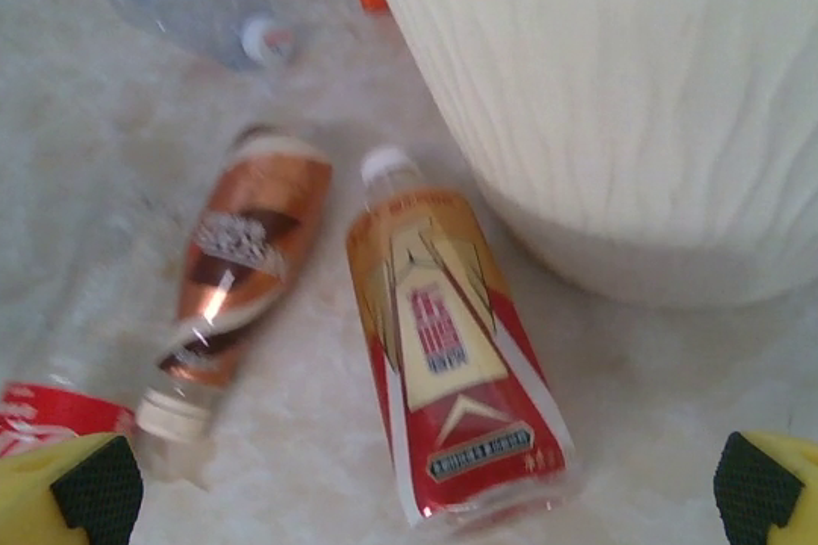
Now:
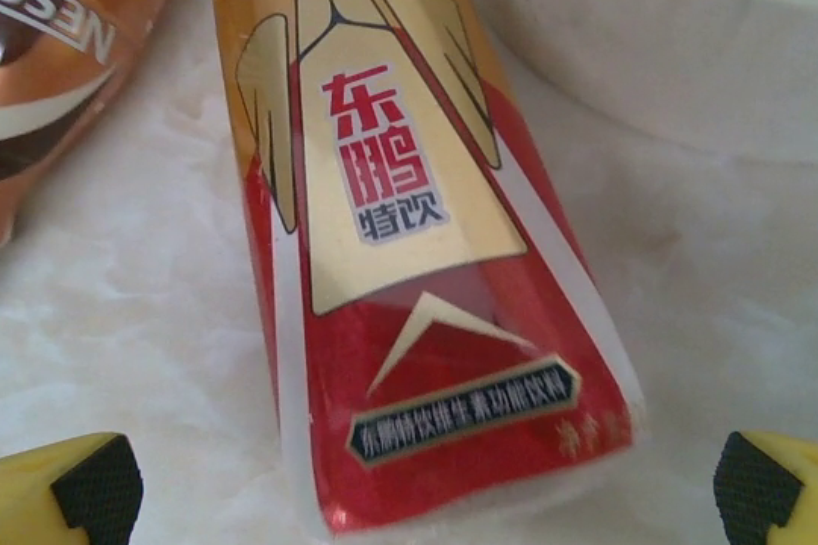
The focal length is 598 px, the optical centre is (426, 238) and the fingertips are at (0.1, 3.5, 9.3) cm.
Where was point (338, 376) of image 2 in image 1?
[422, 438]
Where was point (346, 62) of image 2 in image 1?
[418, 284]
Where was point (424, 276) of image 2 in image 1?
[460, 389]
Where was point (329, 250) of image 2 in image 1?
[415, 379]
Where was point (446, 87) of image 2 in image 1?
[467, 293]
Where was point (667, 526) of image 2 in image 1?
[626, 540]
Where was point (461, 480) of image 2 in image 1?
[480, 485]
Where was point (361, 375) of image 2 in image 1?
[432, 437]
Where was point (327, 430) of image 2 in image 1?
[418, 465]
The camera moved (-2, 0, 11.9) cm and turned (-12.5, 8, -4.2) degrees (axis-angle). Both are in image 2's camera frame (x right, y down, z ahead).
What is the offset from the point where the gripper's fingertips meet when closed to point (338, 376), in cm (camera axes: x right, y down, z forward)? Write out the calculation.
Same point in image 1: (422, 438)
Lens distortion: small
Without the rotation = (422, 438) rotated by (12.5, -8, 4.2) degrees = (330, 298)
Parallax in y = 298 - 376 = -78 px
Pixels from centre = 298 - 238 = 60 px
Depth = (focal length · move down - pixels from centre · move ahead) / parallax = (598 · 0 - 60 · 11.9) / (-78) = (0 - 714) / (-78) = -714 / (-78) = 9.2 cm
Right of the camera = (x - centre x) · depth / focal length = (338 - 426) · 9.2 / 598 = -1.4 cm
Down from the camera = (y - centre y) · depth / focal length = (376 - 238) · 9.2 / 598 = 2.1 cm
From the fingertips = (right, down, depth) - fingertips = (-1.4, 2.1, 9.2) - (0.1, 3.5, 9.3) = (-1.5, -1.4, -0.1) cm
Between the fingers? maybe
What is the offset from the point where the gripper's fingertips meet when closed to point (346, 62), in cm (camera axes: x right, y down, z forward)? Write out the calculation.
Same point in image 1: (418, 284)
Lens distortion: small
Without the rotation = (418, 284) rotated by (12.5, -8, 4.2) degrees = (335, 149)
Parallax in y = 149 - 62 = 87 px
Pixels from centre = 149 - 238 = -89 px
Depth = (focal length · move down - pixels from centre · move ahead) / parallax = (598 · 0 - (-89) · 11.9) / 87 = (0 - (-1059.1)) / 87 = 1059.1 / 87 = 12.2 cm
Right of the camera = (x - centre x) · depth / focal length = (346 - 426) · 12.2 / 598 = -1.6 cm
Down from the camera = (y - centre y) · depth / focal length = (62 - 238) · 12.2 / 598 = -3.6 cm
From the fingertips = (right, down, depth) - fingertips = (-1.6, -3.6, 12.2) - (0.1, 3.5, 9.3) = (-1.7, -7.1, 2.9) cm
Between the fingers? no
